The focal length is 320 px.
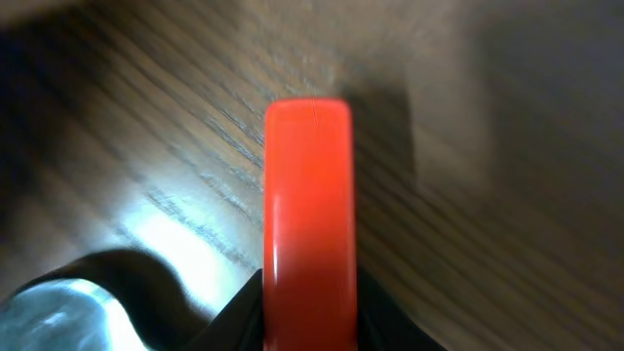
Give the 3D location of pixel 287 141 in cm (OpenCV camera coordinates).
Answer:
(-0.5, -0.8, 7.9)

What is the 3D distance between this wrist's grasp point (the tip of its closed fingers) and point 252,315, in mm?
30

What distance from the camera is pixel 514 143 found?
0.106 meters

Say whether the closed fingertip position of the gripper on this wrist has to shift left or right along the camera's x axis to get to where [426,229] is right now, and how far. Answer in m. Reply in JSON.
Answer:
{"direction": "right", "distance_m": 0.040}

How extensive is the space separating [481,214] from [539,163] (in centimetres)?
2.6

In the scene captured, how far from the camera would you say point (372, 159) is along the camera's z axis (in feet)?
0.355

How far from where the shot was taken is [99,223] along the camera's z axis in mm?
113

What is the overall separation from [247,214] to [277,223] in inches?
1.41

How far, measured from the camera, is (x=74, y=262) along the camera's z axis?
113 mm

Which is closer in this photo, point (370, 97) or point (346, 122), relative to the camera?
point (346, 122)

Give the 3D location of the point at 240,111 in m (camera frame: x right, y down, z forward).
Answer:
(-0.024, -0.022, 0.110)

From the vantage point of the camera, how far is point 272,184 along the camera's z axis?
7.9cm

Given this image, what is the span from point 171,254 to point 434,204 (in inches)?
3.68

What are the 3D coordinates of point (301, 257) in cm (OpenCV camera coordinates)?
(-0.2, 2.0, 7.6)

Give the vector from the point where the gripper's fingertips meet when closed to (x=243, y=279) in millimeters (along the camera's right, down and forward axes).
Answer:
(-23, 2, 16)

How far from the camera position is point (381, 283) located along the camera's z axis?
10.9 cm

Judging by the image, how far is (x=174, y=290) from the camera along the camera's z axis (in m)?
0.112

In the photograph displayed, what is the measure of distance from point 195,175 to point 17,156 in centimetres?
6.6

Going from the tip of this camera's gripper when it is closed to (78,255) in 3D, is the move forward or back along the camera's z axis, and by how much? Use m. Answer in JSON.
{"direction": "forward", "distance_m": 0.018}

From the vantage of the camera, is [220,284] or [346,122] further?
[220,284]

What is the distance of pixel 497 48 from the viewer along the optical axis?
0.106 metres

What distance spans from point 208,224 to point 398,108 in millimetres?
77

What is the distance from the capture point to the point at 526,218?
0.106 metres
